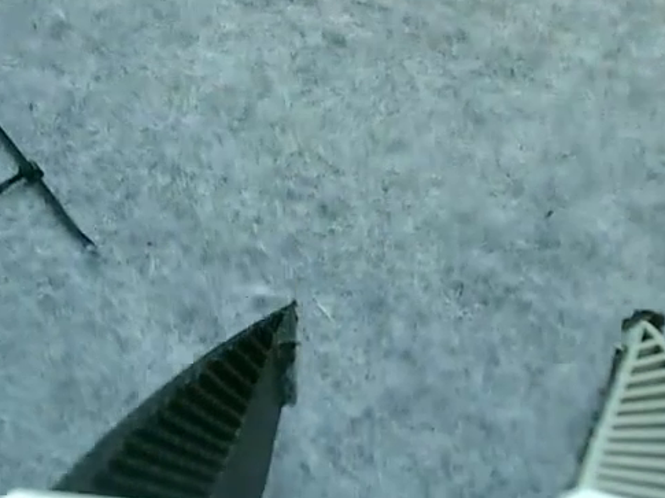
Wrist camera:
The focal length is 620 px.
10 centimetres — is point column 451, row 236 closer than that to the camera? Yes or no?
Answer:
No
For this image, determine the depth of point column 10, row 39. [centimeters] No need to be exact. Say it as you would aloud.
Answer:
Twenty centimetres
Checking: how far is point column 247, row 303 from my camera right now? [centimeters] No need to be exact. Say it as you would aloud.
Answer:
Sixteen centimetres
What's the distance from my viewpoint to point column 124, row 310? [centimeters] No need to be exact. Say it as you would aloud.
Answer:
Seventeen centimetres
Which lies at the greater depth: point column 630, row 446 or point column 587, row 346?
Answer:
Point column 587, row 346
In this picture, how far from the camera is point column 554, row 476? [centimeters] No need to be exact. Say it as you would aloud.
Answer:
Fifteen centimetres
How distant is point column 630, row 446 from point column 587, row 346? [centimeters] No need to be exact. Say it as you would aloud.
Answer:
Seven centimetres
